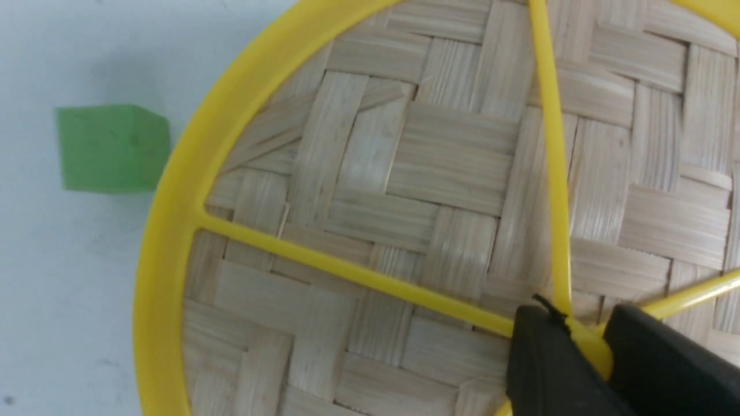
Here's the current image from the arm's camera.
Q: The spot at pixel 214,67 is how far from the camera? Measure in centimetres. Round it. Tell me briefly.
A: Depth: 25 cm.
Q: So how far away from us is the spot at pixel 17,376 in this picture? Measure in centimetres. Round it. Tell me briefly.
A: The camera is 26 cm from the spot at pixel 17,376.
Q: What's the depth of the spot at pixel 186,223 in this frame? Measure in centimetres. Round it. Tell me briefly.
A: Maybe 15 cm.
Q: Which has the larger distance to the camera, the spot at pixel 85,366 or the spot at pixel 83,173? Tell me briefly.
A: I think the spot at pixel 85,366.
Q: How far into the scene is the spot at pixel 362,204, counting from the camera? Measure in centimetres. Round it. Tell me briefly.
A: Roughly 14 cm.
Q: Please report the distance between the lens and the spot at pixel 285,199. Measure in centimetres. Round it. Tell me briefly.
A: I'd estimate 15 cm.
